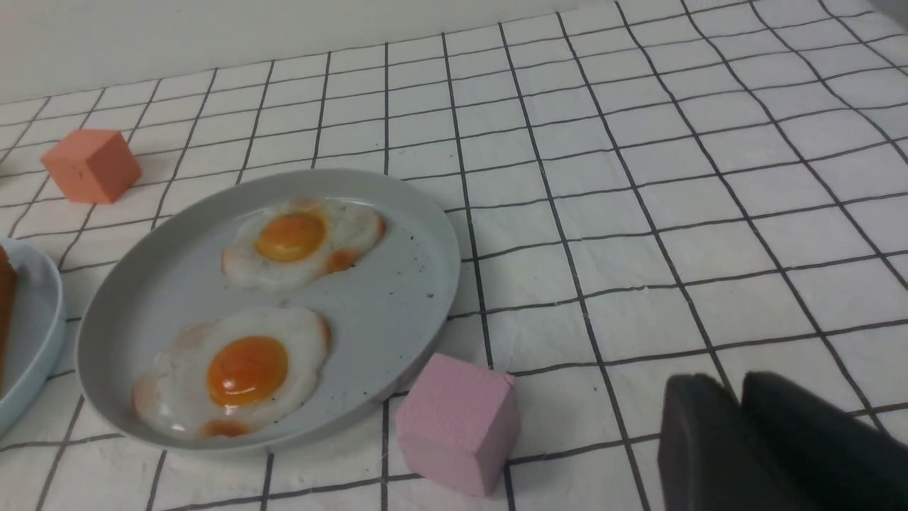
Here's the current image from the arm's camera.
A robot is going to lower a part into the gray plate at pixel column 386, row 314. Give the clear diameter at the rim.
6.9 inches
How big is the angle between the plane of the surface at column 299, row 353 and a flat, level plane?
9 deg
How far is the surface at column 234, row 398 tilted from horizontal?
25 deg
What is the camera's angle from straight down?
48 deg
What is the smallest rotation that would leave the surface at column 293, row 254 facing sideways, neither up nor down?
68 deg
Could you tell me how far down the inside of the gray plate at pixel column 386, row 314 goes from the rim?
0.7 inches
